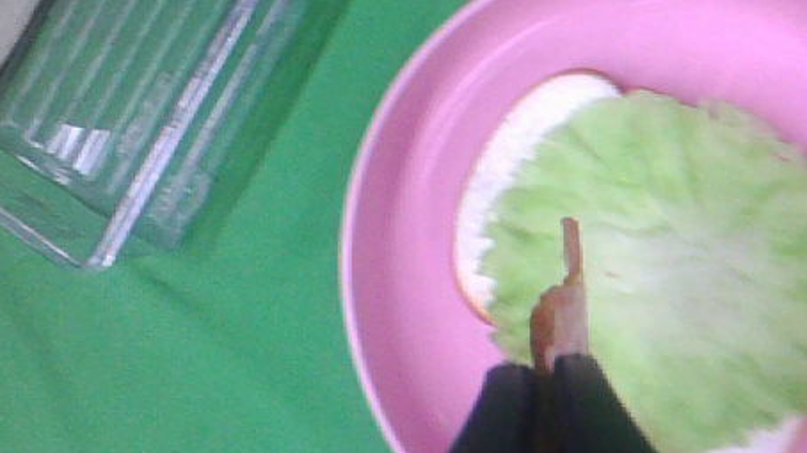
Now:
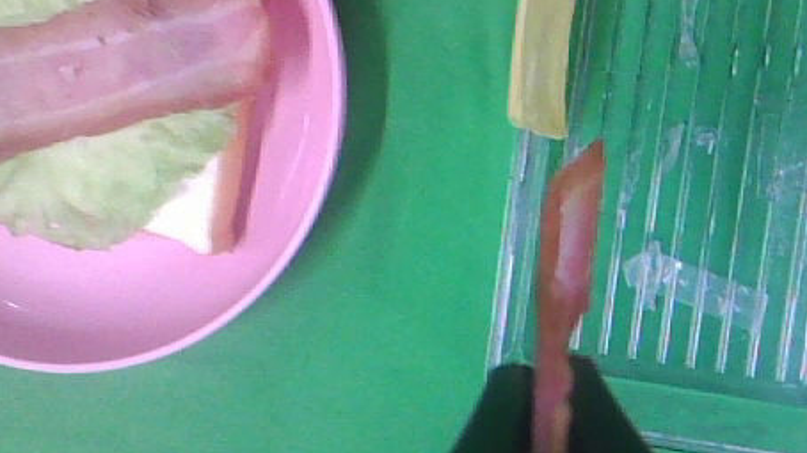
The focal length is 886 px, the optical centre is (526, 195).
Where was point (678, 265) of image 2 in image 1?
out of view
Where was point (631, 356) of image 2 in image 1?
out of view
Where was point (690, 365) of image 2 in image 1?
out of view
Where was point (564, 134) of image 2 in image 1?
out of view
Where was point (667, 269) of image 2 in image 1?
out of view
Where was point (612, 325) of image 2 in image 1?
out of view
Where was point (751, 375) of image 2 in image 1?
out of view
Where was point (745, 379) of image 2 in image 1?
out of view
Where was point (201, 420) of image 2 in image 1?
out of view
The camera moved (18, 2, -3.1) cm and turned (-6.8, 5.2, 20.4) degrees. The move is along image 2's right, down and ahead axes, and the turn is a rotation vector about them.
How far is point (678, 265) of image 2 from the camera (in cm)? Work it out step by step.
In image 1: out of view, so can't triangulate
Depth ≈ 33.4 cm
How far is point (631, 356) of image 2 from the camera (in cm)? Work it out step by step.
In image 1: out of view, so can't triangulate
Depth ≈ 33.8 cm
